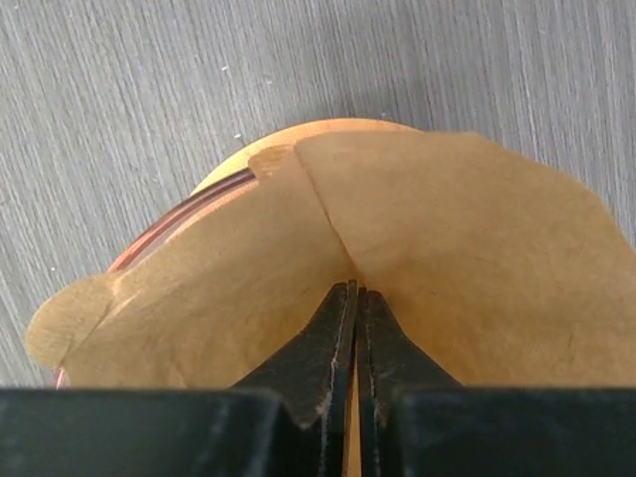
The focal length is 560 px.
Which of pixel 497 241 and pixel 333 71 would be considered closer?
pixel 497 241

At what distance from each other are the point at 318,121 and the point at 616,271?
223 mm

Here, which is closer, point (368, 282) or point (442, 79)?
point (368, 282)

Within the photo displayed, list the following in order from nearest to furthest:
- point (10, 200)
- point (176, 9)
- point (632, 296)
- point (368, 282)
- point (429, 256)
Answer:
point (632, 296)
point (429, 256)
point (368, 282)
point (176, 9)
point (10, 200)

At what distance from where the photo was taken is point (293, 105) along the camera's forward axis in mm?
293

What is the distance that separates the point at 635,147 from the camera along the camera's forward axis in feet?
0.988

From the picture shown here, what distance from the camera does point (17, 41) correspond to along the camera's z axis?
283 mm

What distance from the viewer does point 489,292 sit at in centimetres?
11.3

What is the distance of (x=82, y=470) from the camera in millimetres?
33

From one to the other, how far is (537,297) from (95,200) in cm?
25.8

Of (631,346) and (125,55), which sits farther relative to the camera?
(125,55)

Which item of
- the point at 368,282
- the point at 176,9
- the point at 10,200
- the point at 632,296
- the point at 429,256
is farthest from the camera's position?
the point at 10,200

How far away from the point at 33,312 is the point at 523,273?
0.295m

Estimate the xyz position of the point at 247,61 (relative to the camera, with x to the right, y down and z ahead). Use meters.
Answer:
(-0.036, -0.091, 0.287)

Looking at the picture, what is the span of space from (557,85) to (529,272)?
0.230 metres

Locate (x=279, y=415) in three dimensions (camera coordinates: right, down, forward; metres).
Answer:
(-0.003, 0.013, 0.040)

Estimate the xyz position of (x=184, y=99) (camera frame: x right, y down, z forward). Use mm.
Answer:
(-68, -72, 291)

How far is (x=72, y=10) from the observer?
0.918 ft

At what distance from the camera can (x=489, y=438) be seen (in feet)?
0.105

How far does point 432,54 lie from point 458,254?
20.5cm

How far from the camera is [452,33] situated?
284 mm

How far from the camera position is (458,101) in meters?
0.293
